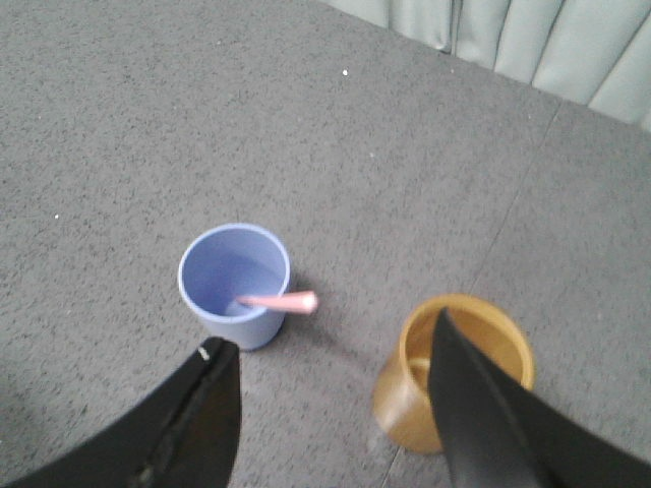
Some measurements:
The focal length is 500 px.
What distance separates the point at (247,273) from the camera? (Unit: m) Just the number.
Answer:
0.429
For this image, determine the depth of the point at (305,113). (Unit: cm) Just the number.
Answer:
58.1
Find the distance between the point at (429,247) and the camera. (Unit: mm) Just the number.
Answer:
496
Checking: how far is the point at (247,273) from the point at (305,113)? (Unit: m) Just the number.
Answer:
0.235
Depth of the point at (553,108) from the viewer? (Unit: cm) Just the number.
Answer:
60.1
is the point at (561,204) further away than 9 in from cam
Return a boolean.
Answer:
True
